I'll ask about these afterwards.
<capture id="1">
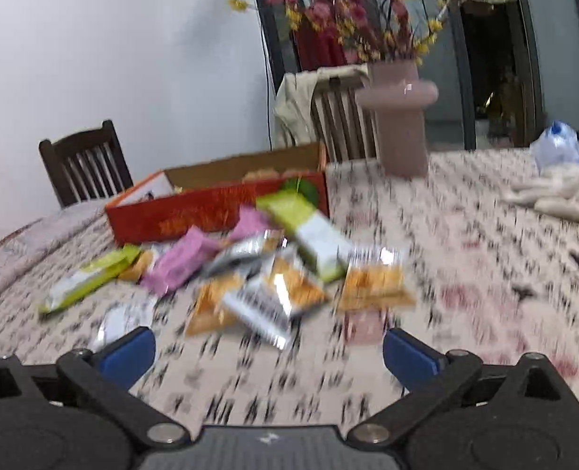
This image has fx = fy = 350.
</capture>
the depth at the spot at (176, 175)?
about 64.8 cm

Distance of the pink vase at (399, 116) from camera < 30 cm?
no

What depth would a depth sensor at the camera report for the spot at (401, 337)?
about 11.5 cm

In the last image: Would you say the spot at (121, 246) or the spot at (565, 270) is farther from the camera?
the spot at (121, 246)

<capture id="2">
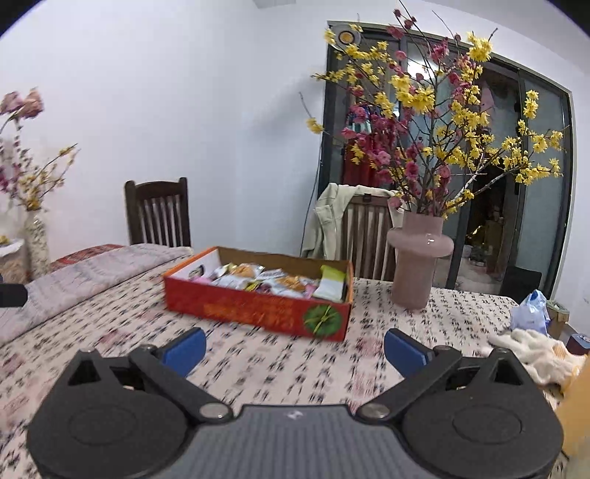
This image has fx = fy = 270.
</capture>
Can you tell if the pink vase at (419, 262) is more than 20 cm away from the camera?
yes

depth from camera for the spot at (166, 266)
about 65.6 cm

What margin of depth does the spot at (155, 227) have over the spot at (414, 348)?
about 97.1 cm

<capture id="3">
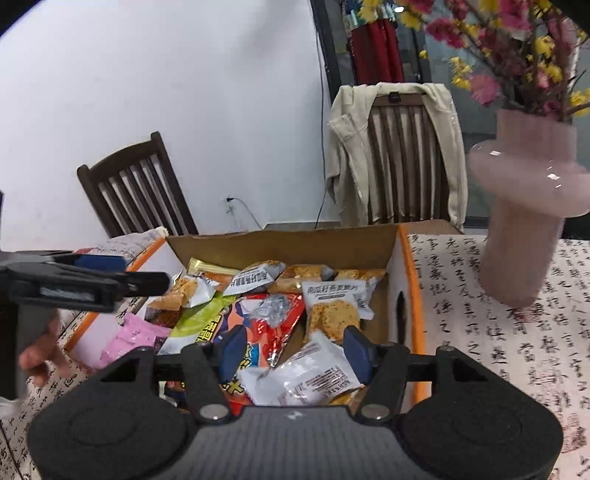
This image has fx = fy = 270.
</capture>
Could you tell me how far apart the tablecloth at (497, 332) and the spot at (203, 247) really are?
about 35.7 cm

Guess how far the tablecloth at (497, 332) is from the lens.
about 20.7 cm

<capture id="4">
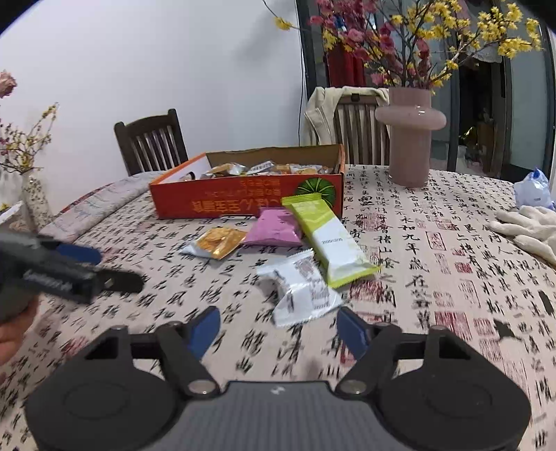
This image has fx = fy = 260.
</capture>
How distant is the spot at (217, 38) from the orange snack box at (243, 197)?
about 176.7 cm

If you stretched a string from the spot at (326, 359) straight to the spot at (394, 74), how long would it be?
about 48.8 cm

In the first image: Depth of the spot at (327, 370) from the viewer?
about 21.4 cm

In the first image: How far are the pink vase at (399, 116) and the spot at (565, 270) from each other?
about 36.1 cm

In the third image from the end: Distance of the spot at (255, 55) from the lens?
about 156.4 cm

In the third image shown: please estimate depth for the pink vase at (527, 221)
about 17.9 cm

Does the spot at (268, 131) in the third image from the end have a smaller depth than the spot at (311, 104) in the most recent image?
no

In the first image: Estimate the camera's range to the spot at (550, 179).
about 37.5 cm

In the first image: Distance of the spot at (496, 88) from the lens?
about 301.1 cm

